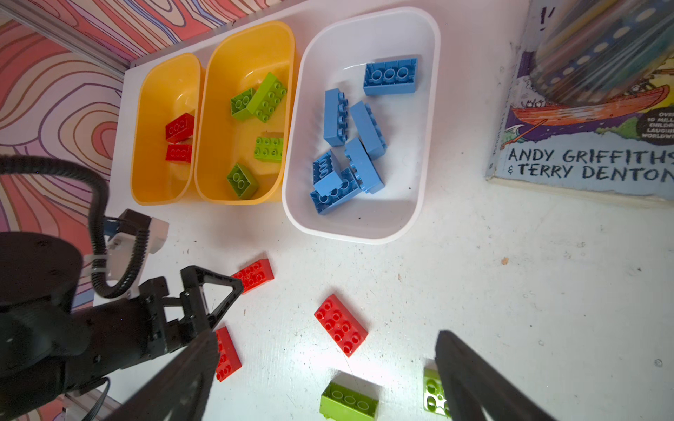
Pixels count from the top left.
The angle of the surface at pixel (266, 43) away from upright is 5 degrees.
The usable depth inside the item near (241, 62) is 6.3 centimetres.
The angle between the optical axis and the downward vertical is 22 degrees.
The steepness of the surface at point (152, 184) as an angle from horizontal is 86 degrees.
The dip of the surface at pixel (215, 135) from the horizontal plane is 84 degrees.
